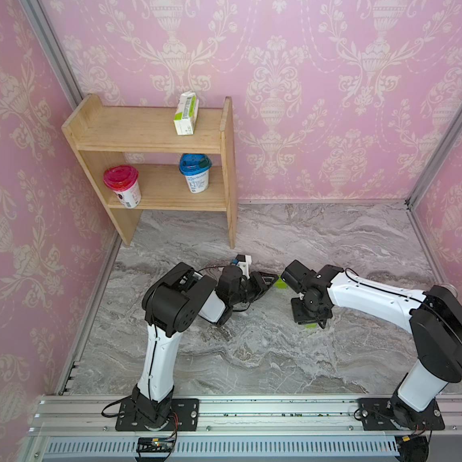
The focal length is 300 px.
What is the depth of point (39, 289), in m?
0.778
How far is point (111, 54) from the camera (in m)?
0.832
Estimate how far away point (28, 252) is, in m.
0.738
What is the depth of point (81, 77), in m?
0.881
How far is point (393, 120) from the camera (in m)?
0.982
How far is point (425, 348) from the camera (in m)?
0.471
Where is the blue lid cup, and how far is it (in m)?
(195, 167), 0.889 m
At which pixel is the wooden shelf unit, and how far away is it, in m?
(134, 159), 1.106 m
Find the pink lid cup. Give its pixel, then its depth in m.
(123, 179), 0.842 m
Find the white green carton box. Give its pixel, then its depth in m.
(184, 117), 0.763 m
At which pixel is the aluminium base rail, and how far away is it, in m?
(273, 428), 0.743 m
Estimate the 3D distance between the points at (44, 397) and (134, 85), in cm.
90.6
